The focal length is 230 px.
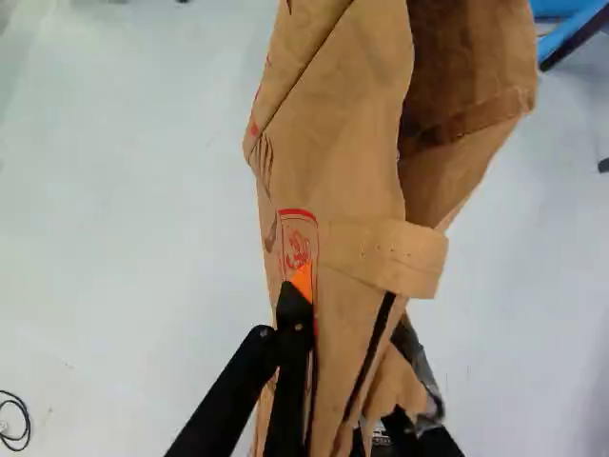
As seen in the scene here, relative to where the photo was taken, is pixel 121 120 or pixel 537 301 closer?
pixel 537 301

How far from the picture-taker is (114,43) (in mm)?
990

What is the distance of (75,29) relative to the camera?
3.339 feet

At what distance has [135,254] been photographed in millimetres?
940

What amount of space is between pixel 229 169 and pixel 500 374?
1.274 m

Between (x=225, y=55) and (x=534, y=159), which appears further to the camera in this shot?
(x=225, y=55)

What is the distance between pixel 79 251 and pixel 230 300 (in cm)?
71.6

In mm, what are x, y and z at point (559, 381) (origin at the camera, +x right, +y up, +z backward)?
(894, -517, -780)

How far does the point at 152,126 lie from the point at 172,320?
81.7cm

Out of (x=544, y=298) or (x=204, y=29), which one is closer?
(x=544, y=298)

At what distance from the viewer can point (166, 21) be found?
96.9 centimetres

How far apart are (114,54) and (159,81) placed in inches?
11.15

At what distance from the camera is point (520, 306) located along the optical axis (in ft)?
2.642

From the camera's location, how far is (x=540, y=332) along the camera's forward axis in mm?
795

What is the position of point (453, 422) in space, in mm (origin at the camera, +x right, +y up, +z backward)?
(506, -663, -801)

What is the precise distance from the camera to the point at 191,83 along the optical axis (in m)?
0.946

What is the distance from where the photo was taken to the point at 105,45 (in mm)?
995

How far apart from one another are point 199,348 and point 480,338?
1063 millimetres

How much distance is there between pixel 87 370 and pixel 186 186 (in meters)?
0.899

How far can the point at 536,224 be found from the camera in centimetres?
81.2

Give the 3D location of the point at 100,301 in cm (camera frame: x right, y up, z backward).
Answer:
(-90.1, -26.7, -94.7)
